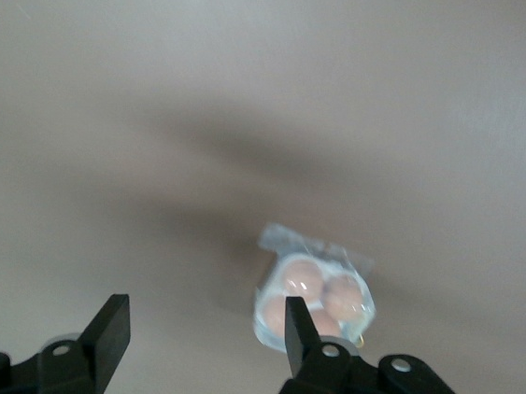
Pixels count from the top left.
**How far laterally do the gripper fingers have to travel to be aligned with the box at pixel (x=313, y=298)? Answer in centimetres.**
9.5 right

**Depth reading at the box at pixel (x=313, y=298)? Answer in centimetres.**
36.8

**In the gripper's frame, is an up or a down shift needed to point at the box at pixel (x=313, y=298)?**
down

